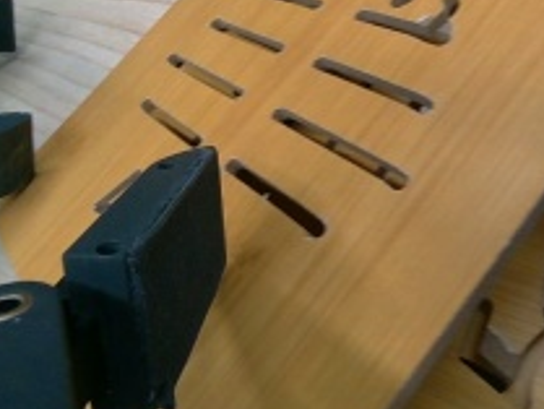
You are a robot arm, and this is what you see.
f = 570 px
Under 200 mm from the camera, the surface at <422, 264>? yes
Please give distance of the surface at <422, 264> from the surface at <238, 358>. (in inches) 1.3 in
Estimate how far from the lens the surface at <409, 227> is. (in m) 0.084 m
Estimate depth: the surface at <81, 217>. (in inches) 5.8 in
